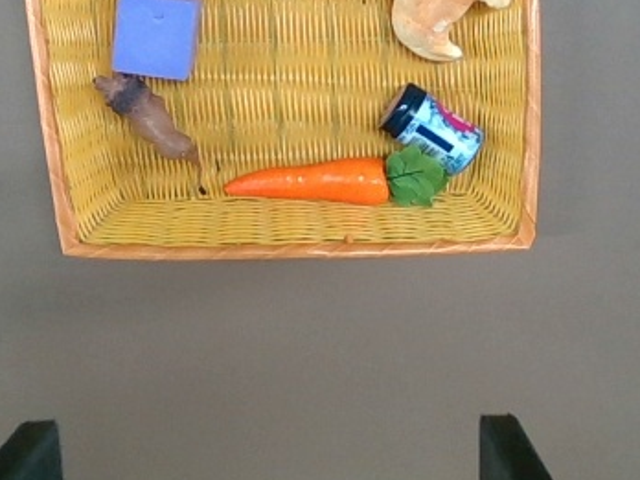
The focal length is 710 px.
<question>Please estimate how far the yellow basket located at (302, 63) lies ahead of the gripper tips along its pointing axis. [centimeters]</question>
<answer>Close to 42.7 centimeters.</answer>
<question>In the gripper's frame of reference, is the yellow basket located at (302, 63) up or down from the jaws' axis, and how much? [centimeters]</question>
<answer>Go 9.6 centimeters up.</answer>
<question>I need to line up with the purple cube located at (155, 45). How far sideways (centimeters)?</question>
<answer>11.2 centimeters to the left or so.</answer>
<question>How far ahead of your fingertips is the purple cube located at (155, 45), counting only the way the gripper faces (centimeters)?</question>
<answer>39.9 centimeters in the pointing direction.</answer>
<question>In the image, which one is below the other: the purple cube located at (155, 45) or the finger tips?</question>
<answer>In the image, the finger tips are below the purple cube located at (155, 45).</answer>
